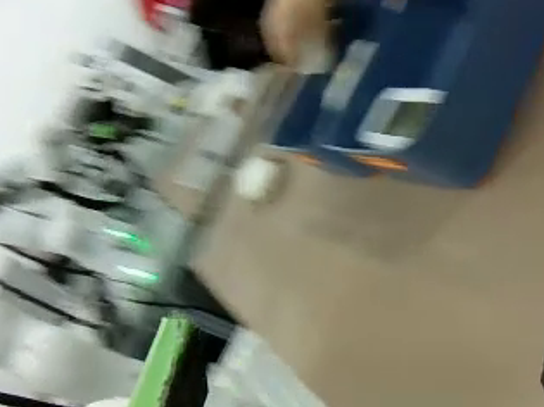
1. Estimate the camera's range to the surface at (380, 28). (in centimetres) A rough figure will do.
Roughly 69 cm.
2. For the basket @ (491, 23) and the surface at (213, 31), whose distance to the camera is larger?
Looks like the surface at (213, 31).
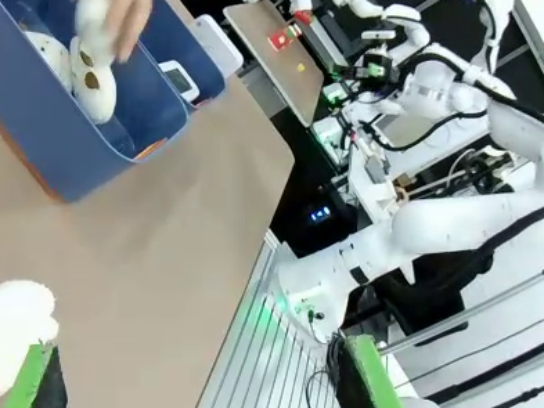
3. Estimate the camera's range to the tubs @ (25, 112). (in centimetres) A rough figure will do.
Roughly 42 cm.
4. For the surface at (535, 91) and the surface at (335, 166), whose distance to the camera is larger?
Looks like the surface at (535, 91).
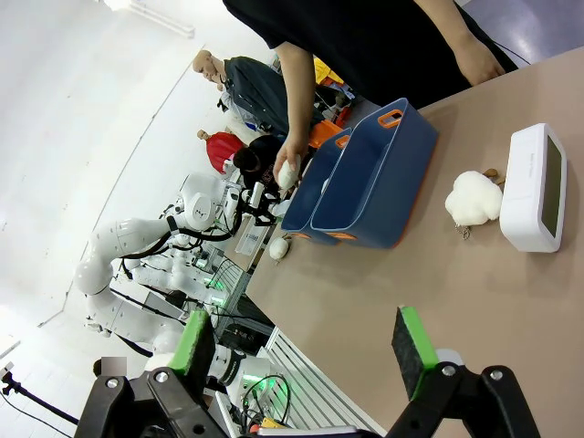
5. Estimate the camera's range to the clock @ (534, 187). (in centimetres) A rough figure will do.
Roughly 26 cm.
6. For the surface at (8, 273) and the surface at (323, 286), whose distance to the camera is larger?
Looks like the surface at (8, 273).
